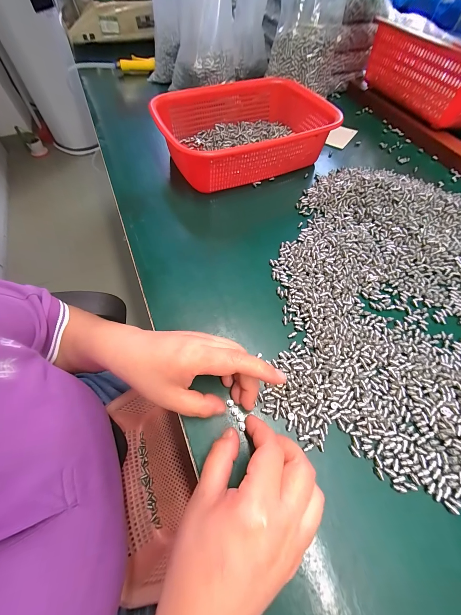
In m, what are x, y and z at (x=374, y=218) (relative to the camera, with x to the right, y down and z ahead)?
(0.216, -0.134, 0.359)

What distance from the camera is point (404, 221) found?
34.8 cm

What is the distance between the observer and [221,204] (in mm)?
401

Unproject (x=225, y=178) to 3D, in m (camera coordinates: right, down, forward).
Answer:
(-0.007, -0.202, 0.378)

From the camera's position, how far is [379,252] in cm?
33.2

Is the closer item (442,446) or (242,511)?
(242,511)

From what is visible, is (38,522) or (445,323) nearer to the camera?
(38,522)

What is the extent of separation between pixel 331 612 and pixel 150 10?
4.297 feet

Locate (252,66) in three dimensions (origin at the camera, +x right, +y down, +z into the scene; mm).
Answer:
(48, -535, 534)

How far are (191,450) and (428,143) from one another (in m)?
0.647

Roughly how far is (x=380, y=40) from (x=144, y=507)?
3.202 feet

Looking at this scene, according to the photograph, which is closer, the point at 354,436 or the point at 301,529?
the point at 301,529

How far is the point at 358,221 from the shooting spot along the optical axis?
1.189 ft

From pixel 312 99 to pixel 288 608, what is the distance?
0.666 meters

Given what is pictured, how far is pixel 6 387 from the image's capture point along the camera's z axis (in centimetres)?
19.0

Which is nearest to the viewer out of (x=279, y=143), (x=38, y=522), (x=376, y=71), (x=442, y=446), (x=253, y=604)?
(x=253, y=604)

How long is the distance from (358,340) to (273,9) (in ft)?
2.772

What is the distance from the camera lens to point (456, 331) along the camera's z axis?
0.274 m

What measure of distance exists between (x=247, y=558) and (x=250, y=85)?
65.2cm

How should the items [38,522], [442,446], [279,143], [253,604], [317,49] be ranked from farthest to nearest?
[317,49] > [279,143] > [442,446] > [38,522] > [253,604]

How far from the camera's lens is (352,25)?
1.642ft

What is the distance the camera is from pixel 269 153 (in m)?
0.362

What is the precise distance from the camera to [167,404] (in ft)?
0.667
